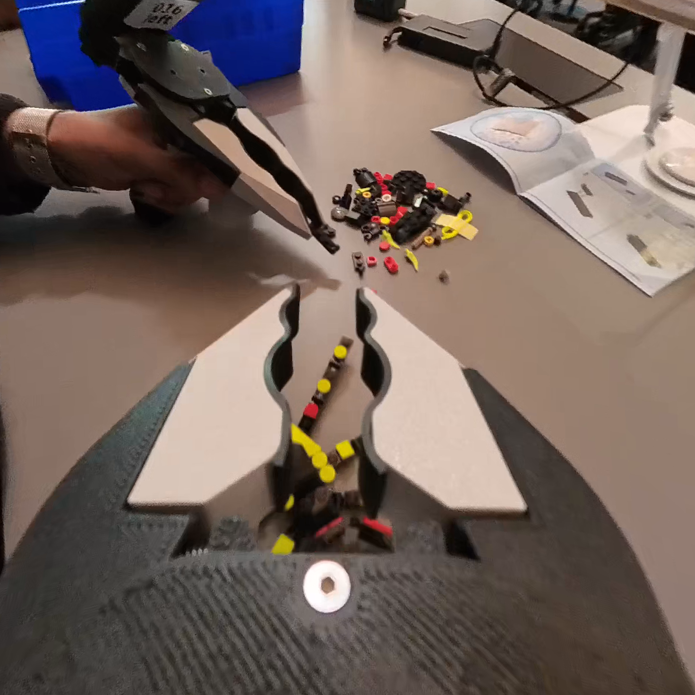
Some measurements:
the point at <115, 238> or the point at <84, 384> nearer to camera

point at <84, 384>

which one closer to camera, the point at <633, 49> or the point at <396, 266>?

point at <396, 266>

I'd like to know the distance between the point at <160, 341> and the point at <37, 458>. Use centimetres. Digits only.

9.3

